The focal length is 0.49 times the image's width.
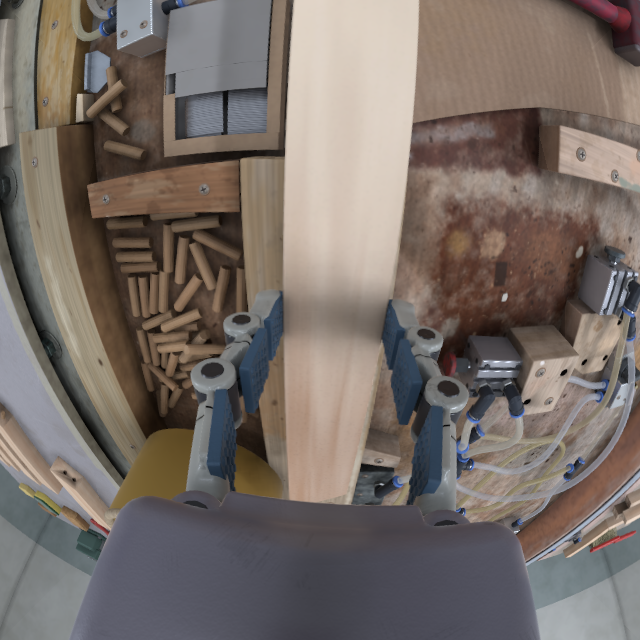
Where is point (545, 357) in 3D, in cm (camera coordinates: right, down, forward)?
(19.6, 3.3, 22.1)

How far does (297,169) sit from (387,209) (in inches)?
1.57

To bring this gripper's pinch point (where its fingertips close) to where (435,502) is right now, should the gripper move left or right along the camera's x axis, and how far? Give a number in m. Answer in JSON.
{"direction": "right", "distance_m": 0.023}

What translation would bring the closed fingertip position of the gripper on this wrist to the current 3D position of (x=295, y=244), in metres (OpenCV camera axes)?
(-0.016, -0.038, -0.009)

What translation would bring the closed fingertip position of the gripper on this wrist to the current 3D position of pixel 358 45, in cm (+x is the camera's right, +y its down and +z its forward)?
(0.9, -11.1, -5.4)

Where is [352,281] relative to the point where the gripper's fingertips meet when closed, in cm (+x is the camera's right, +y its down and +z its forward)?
(0.9, -2.3, -0.2)

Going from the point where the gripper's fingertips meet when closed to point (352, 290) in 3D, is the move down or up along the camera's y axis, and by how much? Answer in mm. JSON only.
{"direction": "up", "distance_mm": 19}

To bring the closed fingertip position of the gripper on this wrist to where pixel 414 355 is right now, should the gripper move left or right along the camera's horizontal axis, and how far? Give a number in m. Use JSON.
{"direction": "right", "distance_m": 0.028}

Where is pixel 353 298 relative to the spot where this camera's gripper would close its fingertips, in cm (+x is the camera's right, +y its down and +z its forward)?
(0.9, -1.6, 0.3)

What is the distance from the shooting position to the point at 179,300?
26.7cm

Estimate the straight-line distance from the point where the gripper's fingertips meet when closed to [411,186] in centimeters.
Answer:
14.3

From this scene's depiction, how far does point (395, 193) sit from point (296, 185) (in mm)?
40

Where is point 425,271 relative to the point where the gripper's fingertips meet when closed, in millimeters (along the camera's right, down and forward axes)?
(81, -46, 106)

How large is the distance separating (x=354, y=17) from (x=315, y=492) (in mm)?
307

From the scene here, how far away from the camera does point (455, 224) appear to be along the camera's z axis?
223 millimetres

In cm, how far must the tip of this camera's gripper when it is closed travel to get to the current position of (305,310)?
1.8

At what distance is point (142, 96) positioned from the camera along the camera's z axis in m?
0.180

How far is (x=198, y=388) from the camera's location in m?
0.090

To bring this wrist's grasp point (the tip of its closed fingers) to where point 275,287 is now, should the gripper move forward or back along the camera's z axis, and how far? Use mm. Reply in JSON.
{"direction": "forward", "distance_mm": 71}

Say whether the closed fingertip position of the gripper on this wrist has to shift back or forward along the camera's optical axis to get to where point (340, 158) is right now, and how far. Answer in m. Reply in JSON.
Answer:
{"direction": "back", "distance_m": 0.029}
